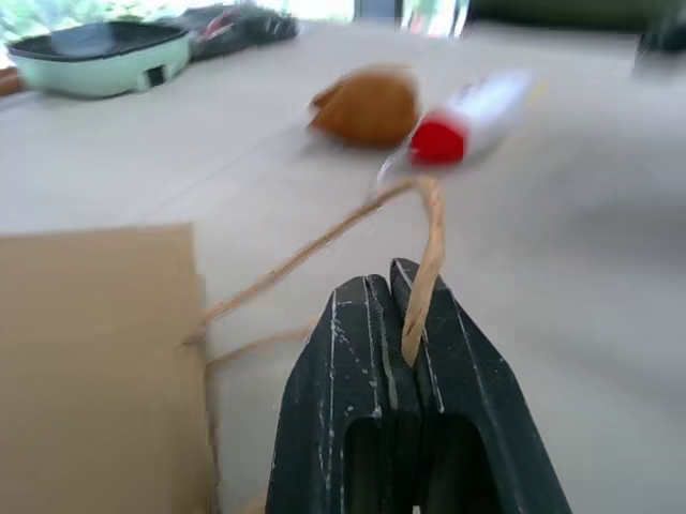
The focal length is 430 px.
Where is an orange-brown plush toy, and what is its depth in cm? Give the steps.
Position in the image: (368, 109)
Opposite edges: (313, 106), (417, 106)
Apparent size = 417 - 313 = 104 px
True size ≈ 8.4 cm
Distance = focal length × true size / apparent size = 430 × 8.4 / 104 = 34.7 cm
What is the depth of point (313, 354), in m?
0.066
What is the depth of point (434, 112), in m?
0.300
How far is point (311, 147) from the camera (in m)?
0.342
